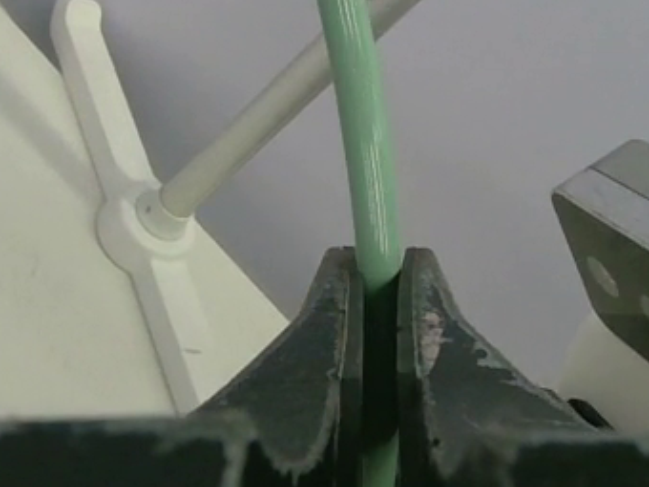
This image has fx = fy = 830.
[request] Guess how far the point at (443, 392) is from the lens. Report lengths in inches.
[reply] 3.3
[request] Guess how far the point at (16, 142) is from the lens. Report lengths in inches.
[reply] 20.4
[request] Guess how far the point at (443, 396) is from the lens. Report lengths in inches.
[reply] 3.3
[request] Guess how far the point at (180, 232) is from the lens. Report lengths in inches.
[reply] 20.7
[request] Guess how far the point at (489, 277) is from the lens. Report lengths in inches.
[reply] 23.7
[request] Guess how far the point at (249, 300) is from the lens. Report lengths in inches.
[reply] 23.3
